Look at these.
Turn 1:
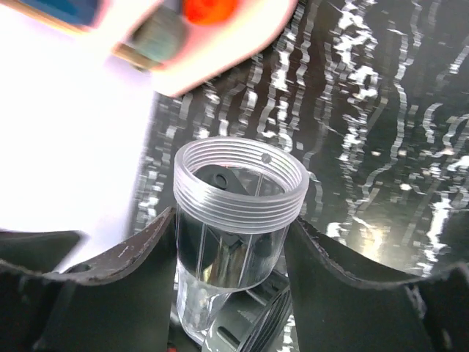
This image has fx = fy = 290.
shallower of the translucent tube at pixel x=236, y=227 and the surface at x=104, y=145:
The translucent tube at pixel x=236, y=227.
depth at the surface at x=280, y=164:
14 cm.
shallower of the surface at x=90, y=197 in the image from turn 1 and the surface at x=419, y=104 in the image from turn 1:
The surface at x=419, y=104 in the image from turn 1.
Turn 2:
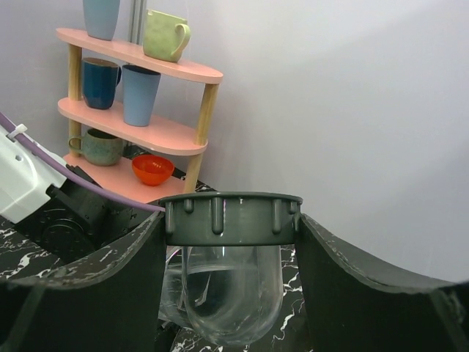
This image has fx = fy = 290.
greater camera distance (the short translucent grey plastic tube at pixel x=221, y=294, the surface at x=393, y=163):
The surface at x=393, y=163.
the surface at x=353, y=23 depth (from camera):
60 cm.
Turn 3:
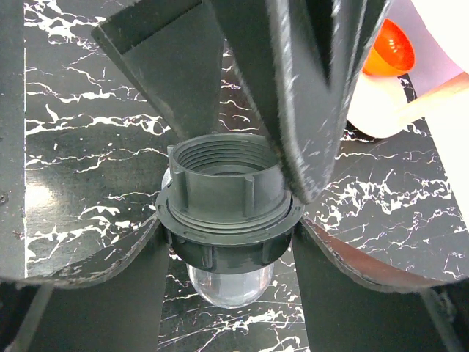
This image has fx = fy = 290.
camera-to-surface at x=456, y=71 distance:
56 cm.
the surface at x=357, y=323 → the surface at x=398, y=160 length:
54 cm.
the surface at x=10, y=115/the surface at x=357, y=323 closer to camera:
The surface at x=357, y=323.
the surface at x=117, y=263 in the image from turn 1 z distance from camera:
8 cm.
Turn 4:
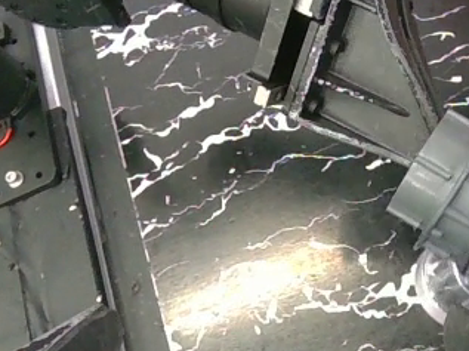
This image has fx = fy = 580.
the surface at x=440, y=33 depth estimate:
43 cm.
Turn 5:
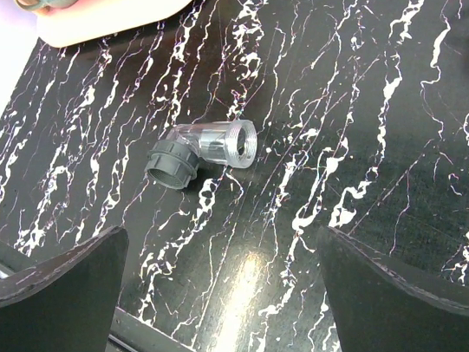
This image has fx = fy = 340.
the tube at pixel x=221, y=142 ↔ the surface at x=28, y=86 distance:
52 cm.
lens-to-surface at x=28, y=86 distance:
68 cm.
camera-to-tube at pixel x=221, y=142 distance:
40 cm.
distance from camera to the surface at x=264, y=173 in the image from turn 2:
82 cm.
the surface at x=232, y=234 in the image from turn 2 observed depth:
11 cm.
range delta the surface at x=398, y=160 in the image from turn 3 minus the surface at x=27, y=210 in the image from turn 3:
25 cm.
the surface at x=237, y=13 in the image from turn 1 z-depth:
49 cm.
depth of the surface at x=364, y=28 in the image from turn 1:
35 cm.
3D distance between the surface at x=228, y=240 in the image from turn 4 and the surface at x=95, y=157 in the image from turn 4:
14 cm.
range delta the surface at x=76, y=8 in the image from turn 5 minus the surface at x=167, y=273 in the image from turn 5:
21 cm.
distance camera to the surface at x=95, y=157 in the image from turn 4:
49 cm.
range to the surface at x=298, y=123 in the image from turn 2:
72 cm.
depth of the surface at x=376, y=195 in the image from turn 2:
67 cm.
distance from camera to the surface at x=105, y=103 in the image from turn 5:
57 cm.
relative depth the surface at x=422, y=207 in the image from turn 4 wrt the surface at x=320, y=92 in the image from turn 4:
-4 cm.
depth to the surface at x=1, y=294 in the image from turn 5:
8 cm.
